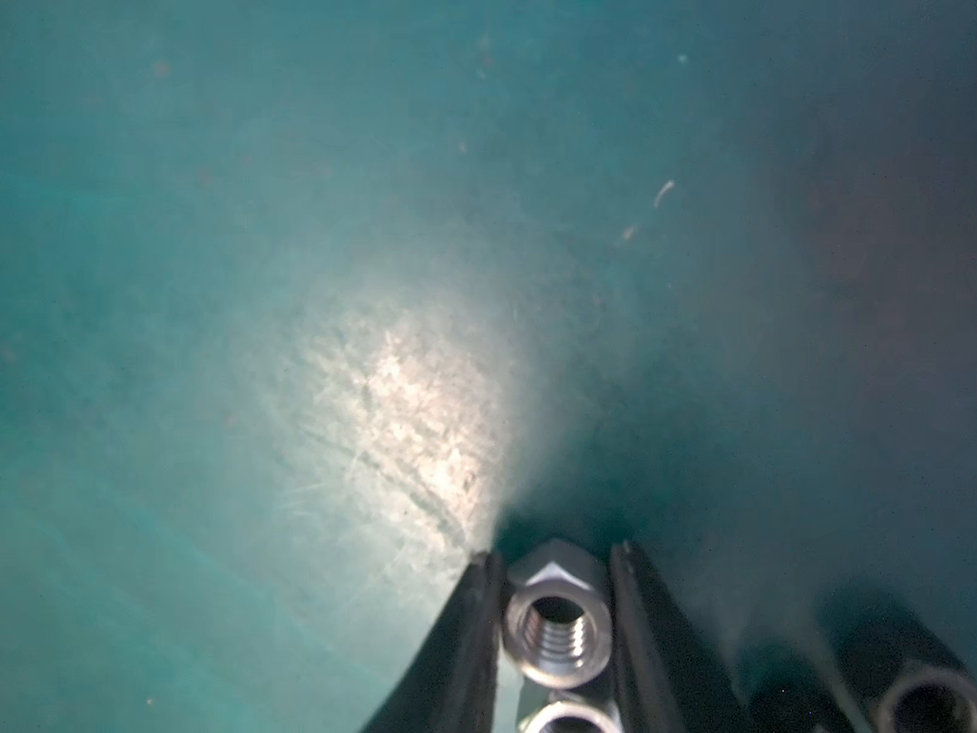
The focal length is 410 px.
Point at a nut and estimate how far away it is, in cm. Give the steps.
Position in the image: (559, 604)
Edges: (505, 614), (610, 614)
Apparent span = 610 - 505 = 105 px
Actual span ≈ 2.2 cm
Distance from the camera = focal length × actual span / apparent span = 410 × 2.2 / 105 = 8.6 cm
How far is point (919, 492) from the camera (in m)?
0.09
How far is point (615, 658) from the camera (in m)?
0.09
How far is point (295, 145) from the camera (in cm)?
9.3
